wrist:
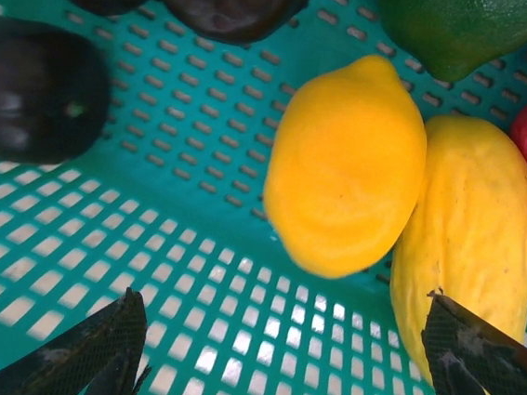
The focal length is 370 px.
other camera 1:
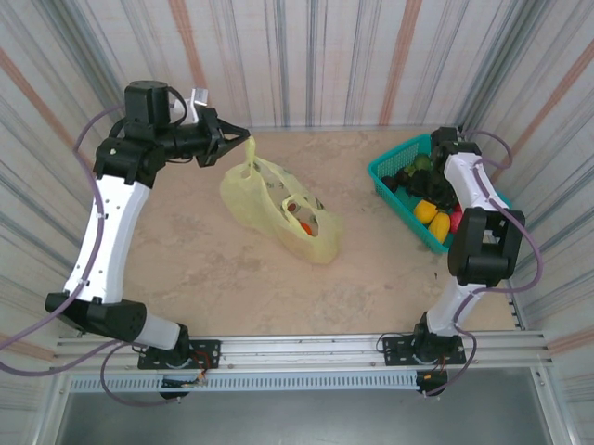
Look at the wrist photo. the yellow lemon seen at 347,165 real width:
64 mm
